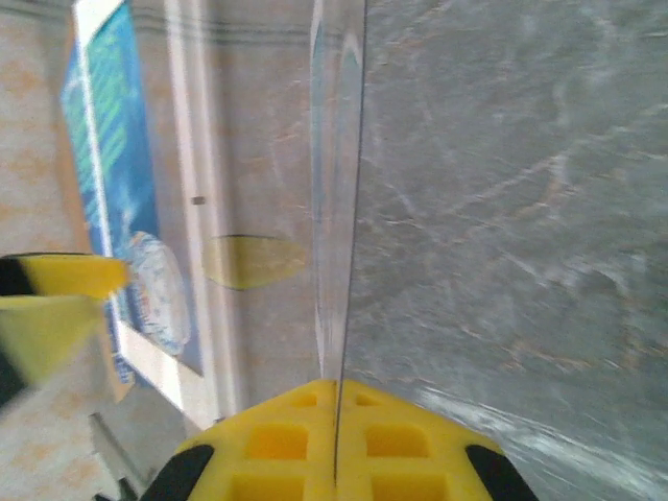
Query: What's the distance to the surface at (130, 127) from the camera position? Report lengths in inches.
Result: That's 14.5 in.
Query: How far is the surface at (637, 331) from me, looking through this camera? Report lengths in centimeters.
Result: 10.5 cm, roughly.
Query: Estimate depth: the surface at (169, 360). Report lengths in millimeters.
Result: Approximately 374 mm.
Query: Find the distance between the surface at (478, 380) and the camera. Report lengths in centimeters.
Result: 14.1 cm.
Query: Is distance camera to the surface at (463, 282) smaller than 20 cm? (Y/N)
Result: Y
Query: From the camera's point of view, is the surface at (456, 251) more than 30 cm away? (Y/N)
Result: N
